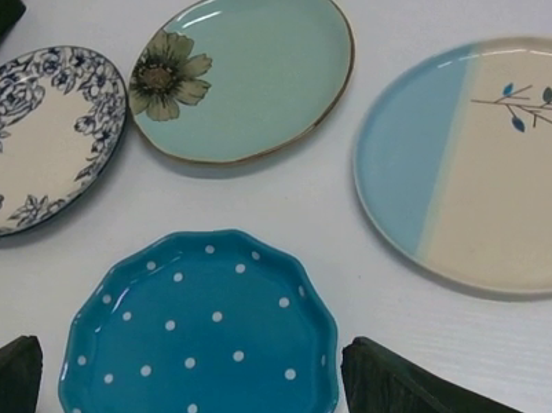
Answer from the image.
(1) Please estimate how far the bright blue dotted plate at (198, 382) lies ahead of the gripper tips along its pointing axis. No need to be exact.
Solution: 4 in.
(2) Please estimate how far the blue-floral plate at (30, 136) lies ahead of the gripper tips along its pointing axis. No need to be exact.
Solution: 14 in.
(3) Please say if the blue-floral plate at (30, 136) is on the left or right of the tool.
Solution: Left.
